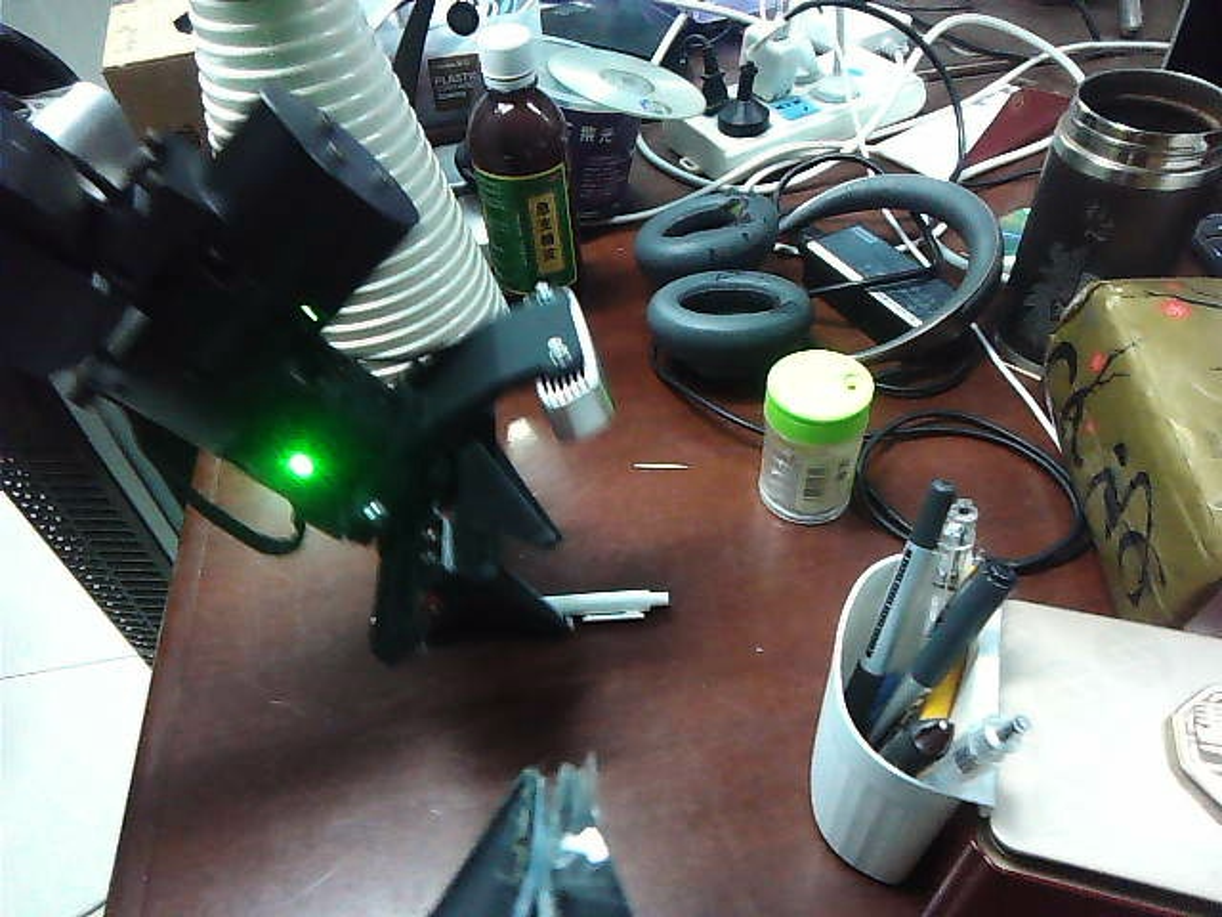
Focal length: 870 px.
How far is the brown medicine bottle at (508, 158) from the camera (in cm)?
52.6
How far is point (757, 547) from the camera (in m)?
0.452
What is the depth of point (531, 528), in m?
0.383
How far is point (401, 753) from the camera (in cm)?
38.5
